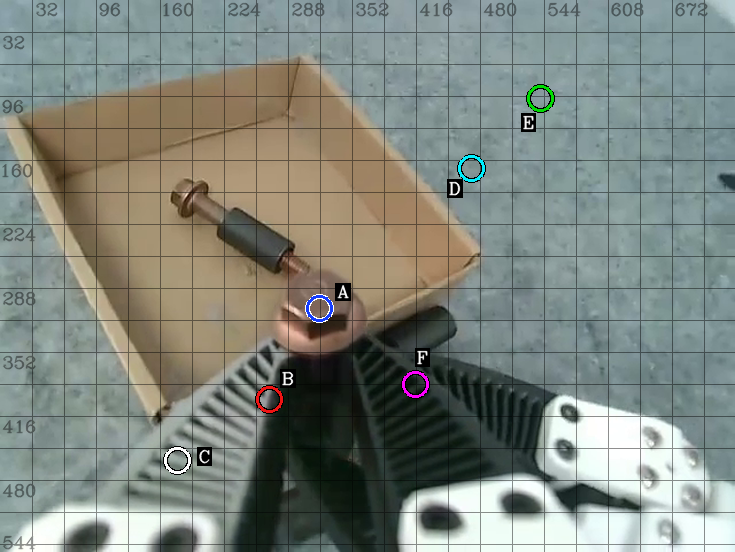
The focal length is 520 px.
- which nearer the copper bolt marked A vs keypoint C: Keypoint C
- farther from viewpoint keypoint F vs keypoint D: Keypoint D
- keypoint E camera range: 354 mm
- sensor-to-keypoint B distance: 102 mm
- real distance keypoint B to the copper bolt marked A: 22 mm
